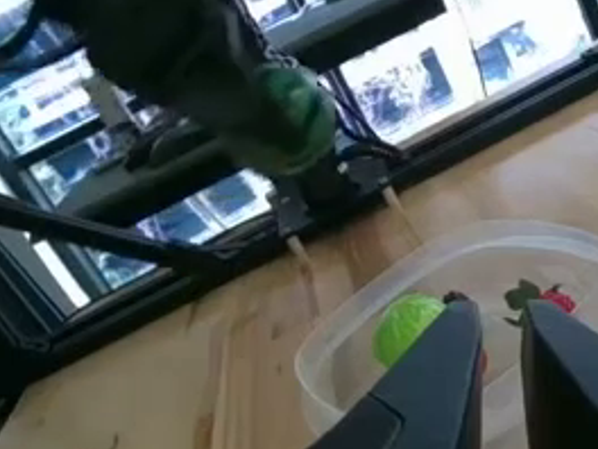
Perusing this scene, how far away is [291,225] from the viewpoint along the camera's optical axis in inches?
30.48

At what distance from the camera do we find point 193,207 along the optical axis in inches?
48.78

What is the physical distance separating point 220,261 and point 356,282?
0.210 meters

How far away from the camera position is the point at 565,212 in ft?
1.782

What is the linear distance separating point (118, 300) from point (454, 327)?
0.776 meters

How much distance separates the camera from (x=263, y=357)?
0.593 meters

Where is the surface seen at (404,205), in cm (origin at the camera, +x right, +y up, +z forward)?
(10.7, 1.9, 73.3)

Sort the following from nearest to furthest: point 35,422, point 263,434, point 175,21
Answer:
point 175,21 → point 263,434 → point 35,422

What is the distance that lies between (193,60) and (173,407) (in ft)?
1.082

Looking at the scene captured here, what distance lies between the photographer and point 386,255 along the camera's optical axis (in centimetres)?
64.8

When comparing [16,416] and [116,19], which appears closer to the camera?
[116,19]

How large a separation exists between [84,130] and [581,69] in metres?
3.090

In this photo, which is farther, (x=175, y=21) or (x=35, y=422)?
(x=35, y=422)

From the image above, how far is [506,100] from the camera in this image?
31.82 inches

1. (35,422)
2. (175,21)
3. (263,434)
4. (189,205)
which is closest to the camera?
(175,21)

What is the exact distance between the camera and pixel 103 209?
121.6 cm

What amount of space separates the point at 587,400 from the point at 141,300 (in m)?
0.783

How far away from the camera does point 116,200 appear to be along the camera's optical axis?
3.993 feet

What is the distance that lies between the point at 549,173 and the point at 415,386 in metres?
0.587

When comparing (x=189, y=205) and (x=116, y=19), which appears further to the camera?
(x=189, y=205)

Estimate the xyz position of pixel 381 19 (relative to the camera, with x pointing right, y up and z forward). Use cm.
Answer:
(14.1, 34.6, 122.9)

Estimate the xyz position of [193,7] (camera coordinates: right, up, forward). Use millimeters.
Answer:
(-45, 97, 341)

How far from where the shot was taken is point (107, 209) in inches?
47.78
